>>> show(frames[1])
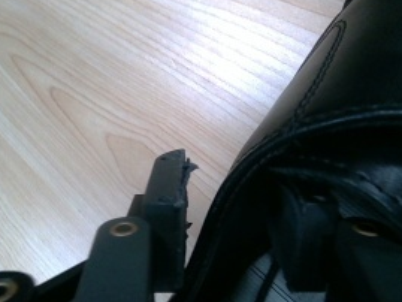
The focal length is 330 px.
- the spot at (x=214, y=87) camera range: 17.8 centimetres
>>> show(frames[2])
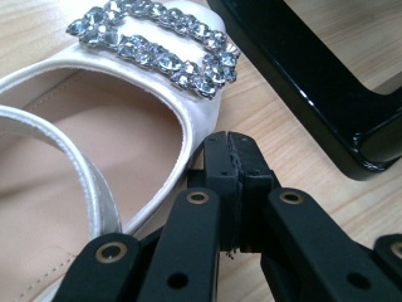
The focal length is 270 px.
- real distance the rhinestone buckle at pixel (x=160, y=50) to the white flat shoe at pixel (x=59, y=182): 6.7 centimetres
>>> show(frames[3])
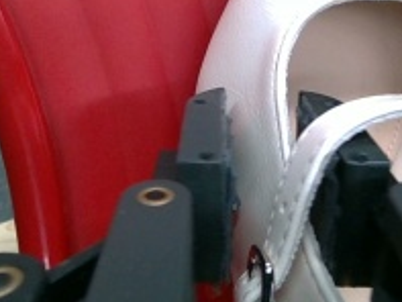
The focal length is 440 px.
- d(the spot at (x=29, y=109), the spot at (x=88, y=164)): 2.4 centimetres
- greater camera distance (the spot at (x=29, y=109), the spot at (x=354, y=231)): the spot at (x=29, y=109)
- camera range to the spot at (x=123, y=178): 13.6 centimetres
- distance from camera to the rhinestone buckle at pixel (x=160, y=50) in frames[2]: 9.5 centimetres
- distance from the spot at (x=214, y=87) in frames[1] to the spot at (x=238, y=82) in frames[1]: 1.3 centimetres
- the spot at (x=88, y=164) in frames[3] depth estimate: 13.2 centimetres
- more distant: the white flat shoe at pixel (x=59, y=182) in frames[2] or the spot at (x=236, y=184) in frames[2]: the white flat shoe at pixel (x=59, y=182) in frames[2]
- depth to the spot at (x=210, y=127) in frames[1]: 17.3 centimetres
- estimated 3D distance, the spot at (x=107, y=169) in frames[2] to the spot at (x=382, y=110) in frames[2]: 13.9 centimetres
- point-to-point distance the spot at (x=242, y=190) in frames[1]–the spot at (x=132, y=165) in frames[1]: 11.7 centimetres
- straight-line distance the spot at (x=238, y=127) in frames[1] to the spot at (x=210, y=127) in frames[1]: 1.5 centimetres
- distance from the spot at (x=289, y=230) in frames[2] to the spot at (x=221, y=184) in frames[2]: 2.4 centimetres
